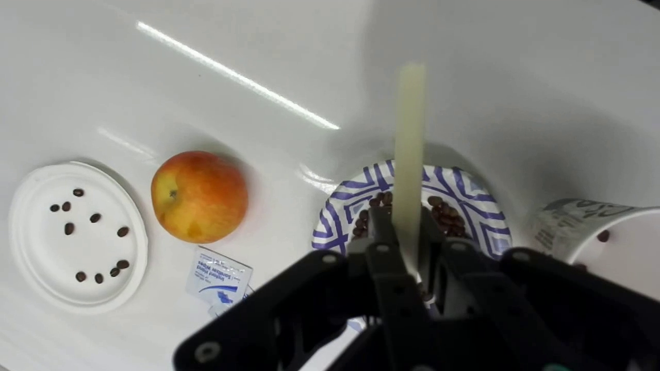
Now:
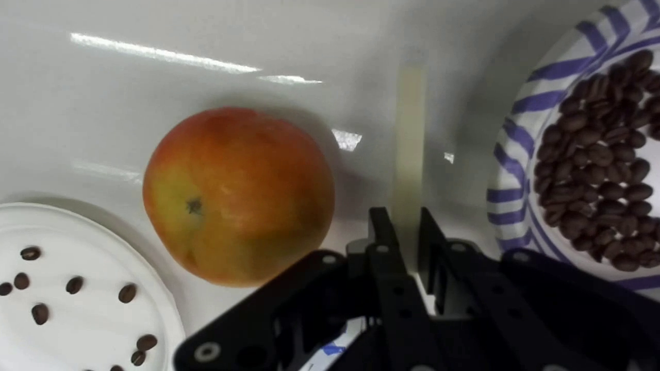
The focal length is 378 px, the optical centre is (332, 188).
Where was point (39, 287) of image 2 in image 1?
[75, 213]
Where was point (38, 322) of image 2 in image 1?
[66, 233]
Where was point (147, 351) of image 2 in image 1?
[121, 269]
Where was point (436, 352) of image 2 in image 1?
on the gripper
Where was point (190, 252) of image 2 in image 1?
[163, 214]
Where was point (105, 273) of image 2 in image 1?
[114, 216]
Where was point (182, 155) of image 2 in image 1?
[175, 170]
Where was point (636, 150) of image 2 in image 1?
hidden
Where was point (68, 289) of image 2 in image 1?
[90, 219]
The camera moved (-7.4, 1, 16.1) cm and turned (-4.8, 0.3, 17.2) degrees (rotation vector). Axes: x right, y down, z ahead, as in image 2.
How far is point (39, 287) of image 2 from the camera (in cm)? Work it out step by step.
In image 1: (75, 213)
Lens distortion: small
Corrected for the turn = (75, 213) rotated by (4.8, -0.3, -17.2) degrees = (89, 256)
Disparity in x = 89 - 39 = 50 px
Pixels from centre = 89 - 332 = -243 px
Depth = (focal length * move right - pixels from centre * move ahead) / disparity = (378 * (-7.4) - (-243) * 16.1) / 50 = (-2797.2 - (-3912.3)) / 50 = 1115.1 / 50 = 22.3 cm
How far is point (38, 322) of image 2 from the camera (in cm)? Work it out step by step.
In image 1: (66, 233)
Lens distortion: small
Corrected for the turn = (66, 233) rotated by (4.8, -0.3, -17.2) degrees = (87, 278)
Disparity in x = 87 - 38 = 49 px
Pixels from centre = 87 - 332 = -245 px
Depth = (focal length * move right - pixels from centre * move ahead) / disparity = (378 * (-7.4) - (-245) * 16.1) / 49 = (-2797.2 - (-3944.5)) / 49 = 1147.3 / 49 = 23.4 cm
